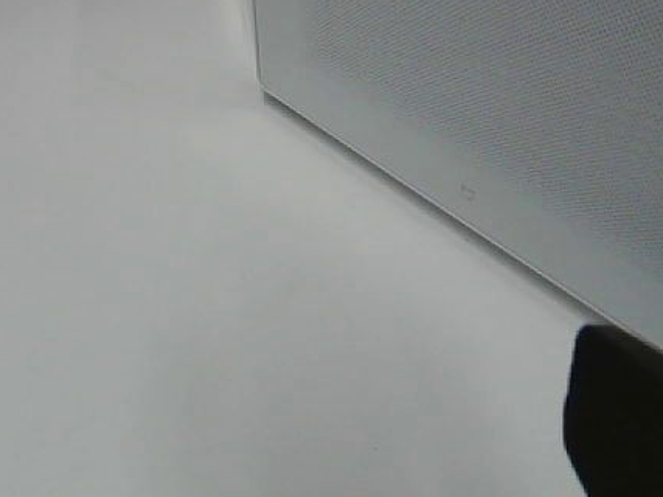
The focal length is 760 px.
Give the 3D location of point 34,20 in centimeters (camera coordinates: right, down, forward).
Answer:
(-23.6, -18.1, 58.3)

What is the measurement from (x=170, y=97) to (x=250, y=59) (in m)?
0.068

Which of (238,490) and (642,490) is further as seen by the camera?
(238,490)

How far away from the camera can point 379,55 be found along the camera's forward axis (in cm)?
40.9

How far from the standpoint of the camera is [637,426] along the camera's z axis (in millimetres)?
108

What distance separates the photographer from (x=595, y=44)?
1.023 ft

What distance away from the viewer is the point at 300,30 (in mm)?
447

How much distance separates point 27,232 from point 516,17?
0.306 metres

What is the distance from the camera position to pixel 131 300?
428mm

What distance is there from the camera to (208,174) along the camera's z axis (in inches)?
19.12

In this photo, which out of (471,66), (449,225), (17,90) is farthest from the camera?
(17,90)

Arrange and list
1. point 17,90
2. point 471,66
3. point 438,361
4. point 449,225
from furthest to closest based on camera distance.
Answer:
point 17,90 > point 449,225 > point 438,361 > point 471,66

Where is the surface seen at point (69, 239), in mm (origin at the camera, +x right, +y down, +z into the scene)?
(-158, -5, 453)

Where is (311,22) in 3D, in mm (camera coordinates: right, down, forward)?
(-11, -131, 435)

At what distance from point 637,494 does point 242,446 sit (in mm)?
289

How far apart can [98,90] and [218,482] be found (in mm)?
299

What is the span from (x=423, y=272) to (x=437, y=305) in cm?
2.2

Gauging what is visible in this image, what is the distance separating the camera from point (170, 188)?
0.478m

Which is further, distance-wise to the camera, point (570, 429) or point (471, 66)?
point (471, 66)

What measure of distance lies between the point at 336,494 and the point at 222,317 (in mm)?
111

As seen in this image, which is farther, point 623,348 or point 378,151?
point 378,151

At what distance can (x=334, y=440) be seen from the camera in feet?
1.255

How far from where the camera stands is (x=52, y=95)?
53.1cm
